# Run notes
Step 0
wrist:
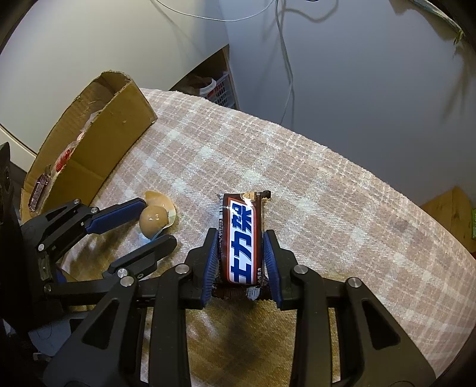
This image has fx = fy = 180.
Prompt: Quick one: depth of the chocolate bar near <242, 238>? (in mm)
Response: 109

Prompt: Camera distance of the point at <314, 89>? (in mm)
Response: 485

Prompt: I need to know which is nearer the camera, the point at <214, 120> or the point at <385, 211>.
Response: point at <385, 211>

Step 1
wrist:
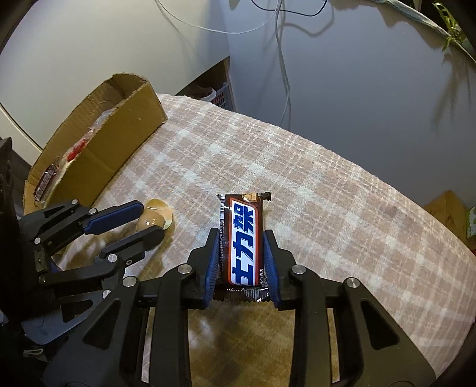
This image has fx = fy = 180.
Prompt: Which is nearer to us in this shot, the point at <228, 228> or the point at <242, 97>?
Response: point at <228, 228>

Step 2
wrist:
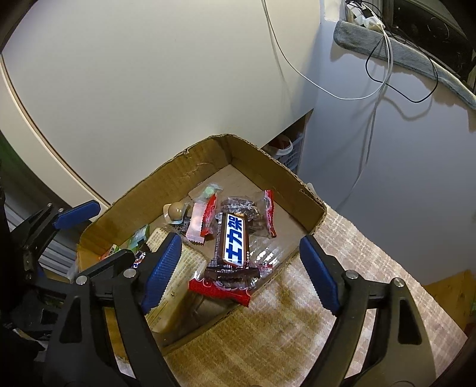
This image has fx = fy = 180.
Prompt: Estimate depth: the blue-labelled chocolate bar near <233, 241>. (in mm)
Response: 149

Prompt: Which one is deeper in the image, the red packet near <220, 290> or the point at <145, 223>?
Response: point at <145, 223>

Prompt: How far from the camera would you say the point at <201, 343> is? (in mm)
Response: 147

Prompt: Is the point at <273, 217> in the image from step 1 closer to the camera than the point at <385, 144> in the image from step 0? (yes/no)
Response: Yes

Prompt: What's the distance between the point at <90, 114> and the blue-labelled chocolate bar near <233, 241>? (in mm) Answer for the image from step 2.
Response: 223

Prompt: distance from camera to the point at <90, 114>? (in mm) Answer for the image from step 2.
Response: 155

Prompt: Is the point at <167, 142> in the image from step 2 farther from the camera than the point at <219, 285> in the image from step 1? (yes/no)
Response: Yes

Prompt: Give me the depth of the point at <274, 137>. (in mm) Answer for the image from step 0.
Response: 160

